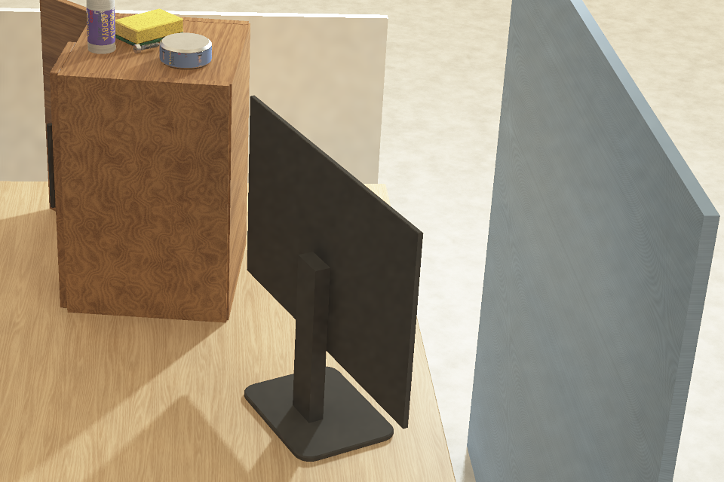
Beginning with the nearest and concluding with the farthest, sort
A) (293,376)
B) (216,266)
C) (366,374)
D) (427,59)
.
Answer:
1. (366,374)
2. (293,376)
3. (216,266)
4. (427,59)

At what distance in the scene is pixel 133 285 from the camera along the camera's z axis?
2.661 m

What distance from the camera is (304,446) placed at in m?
2.363

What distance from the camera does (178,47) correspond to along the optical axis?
252.4 centimetres

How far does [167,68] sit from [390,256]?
0.616 meters

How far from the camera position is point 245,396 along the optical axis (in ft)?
8.135

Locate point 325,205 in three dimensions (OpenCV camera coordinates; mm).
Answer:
(-53, -51, 2281)

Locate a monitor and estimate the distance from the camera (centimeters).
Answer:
(330,292), 232.1 centimeters

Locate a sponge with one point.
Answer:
[148, 27]

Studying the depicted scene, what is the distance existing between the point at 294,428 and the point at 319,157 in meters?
0.435

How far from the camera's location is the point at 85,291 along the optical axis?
2.671m

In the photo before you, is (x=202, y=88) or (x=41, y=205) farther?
(x=41, y=205)

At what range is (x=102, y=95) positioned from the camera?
2.499 m

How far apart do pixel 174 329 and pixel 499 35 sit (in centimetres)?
352.6

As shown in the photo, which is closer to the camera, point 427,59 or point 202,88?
point 202,88

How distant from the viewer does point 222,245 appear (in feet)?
8.591

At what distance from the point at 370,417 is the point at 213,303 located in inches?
15.46

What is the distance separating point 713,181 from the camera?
16.029 ft

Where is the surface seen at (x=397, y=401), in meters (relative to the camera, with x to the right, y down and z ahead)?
(0.051, 0.227, 2.199)
